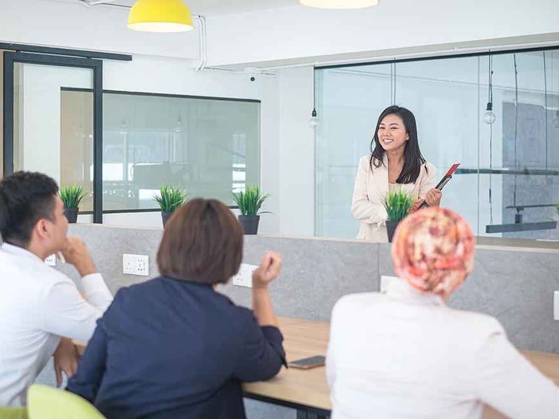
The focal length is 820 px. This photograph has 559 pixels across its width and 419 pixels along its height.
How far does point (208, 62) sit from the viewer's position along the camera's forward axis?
780cm

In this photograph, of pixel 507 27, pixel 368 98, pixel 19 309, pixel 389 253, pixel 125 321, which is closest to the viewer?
pixel 125 321

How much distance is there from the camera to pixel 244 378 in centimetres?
210

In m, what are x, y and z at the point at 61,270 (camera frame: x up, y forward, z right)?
(-0.32, 4.27, -1.13)

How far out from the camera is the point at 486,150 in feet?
22.8

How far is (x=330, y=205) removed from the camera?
819cm

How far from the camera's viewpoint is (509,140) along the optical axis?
682 centimetres

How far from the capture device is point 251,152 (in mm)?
8625

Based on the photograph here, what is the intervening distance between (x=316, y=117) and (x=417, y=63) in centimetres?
128

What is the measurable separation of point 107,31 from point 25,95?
0.89 m

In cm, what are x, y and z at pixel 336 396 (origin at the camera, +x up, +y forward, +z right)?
(-41, 180, 13)

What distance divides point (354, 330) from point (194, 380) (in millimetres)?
454

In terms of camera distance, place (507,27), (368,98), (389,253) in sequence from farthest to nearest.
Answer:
(368,98), (507,27), (389,253)

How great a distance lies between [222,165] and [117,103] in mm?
1360

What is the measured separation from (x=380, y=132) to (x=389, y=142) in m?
0.07

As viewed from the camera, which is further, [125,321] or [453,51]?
[453,51]

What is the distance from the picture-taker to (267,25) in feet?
23.8

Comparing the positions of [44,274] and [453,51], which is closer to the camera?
[44,274]

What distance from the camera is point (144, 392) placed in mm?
2020

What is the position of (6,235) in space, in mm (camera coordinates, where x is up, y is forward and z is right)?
(-79, 2539, -844)

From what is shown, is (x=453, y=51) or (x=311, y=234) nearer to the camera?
(x=453, y=51)

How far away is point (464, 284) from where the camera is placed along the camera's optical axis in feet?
9.24

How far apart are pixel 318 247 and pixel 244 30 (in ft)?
15.1
